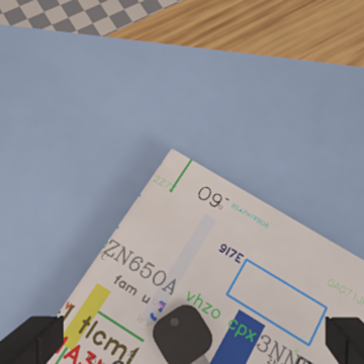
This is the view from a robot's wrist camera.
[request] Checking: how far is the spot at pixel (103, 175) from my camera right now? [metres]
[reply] 0.253 m
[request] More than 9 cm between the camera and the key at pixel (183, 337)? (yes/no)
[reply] yes
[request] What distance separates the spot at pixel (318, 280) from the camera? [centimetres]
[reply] 21.9 cm
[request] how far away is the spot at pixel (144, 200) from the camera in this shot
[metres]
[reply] 0.230 m
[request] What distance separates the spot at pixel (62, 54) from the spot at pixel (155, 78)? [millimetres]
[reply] 61 mm
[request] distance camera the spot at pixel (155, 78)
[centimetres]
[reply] 27.5 cm
